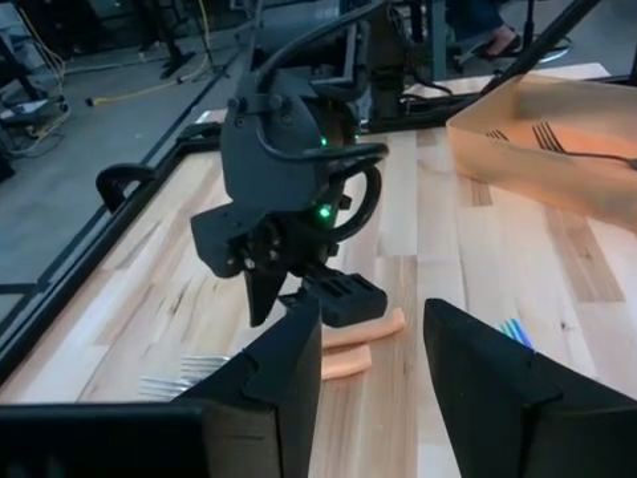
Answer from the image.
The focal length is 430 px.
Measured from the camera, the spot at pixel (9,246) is two hundred thirty-nine centimetres away.
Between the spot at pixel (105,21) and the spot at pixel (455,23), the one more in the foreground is the spot at pixel (455,23).
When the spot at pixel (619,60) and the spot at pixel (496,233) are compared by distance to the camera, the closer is the spot at pixel (496,233).
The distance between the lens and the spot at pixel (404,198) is fifty-four centimetres.
